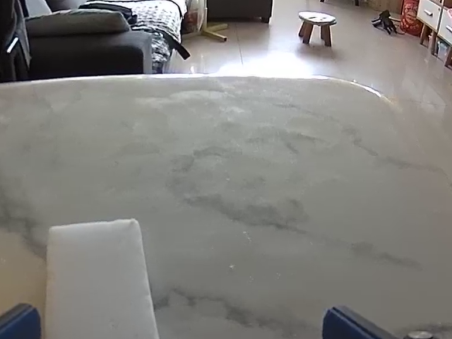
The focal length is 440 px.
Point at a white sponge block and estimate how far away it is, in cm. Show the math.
Position in the image: (99, 304)
Endpoints: (46, 303), (150, 294)
Apparent span = √((150 − 46)² + (303 − 294)²) = 104 px
Real span ≈ 5.8 cm
Depth = focal length × real span ÷ apparent span = 440 × 5.8 ÷ 104 = 24.5 cm
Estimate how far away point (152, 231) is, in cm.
29.9
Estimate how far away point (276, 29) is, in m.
2.949
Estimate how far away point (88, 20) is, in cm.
117.5
